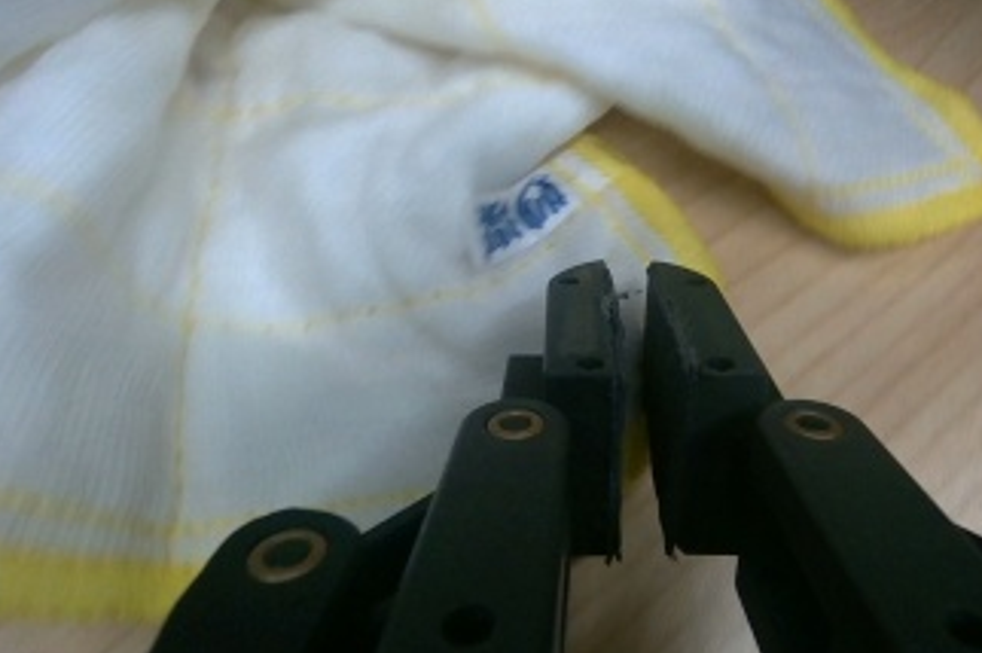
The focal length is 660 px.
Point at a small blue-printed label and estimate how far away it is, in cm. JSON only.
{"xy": [523, 215], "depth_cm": 10.4}
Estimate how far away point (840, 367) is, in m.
0.116
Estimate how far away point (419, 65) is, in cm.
11.9
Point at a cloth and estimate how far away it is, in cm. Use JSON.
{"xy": [269, 181], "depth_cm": 10.7}
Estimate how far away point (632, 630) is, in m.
0.096
